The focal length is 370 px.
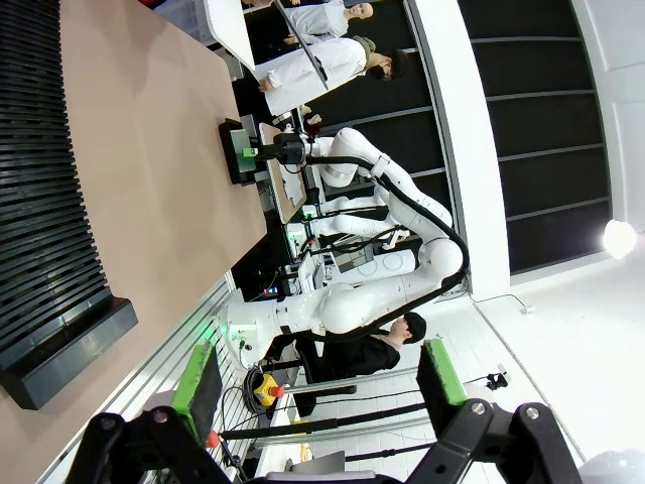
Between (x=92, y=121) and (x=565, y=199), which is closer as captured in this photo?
(x=92, y=121)

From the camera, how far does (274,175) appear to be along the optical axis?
2.071 m

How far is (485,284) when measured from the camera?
15.983 feet

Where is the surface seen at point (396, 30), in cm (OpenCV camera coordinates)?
(99.2, -289.0, 422.1)

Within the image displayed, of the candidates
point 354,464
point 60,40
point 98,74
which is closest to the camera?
point 60,40

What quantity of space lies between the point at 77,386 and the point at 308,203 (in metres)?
3.219

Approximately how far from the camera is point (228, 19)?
128.2cm

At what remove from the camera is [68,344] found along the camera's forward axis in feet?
0.831

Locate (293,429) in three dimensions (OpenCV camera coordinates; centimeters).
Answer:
(-6.2, 39.6, 73.0)

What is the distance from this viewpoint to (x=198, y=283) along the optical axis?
0.635 meters

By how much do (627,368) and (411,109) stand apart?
4.033m

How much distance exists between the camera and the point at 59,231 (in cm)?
29.6

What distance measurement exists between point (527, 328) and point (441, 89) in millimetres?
3142

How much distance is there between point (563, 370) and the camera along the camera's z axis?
2848mm

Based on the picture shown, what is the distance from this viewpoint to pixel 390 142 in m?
4.738

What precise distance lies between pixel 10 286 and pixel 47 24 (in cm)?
29.7

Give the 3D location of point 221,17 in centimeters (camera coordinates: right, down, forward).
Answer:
(-39.1, -89.0, 118.4)

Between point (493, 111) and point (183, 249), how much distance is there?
15.935 feet

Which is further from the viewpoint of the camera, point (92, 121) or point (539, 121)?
point (539, 121)

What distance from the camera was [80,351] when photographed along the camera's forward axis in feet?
0.868

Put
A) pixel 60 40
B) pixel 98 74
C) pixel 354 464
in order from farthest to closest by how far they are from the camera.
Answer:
pixel 354 464 > pixel 98 74 > pixel 60 40

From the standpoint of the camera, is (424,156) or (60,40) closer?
(60,40)

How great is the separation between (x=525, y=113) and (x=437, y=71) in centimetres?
139.4
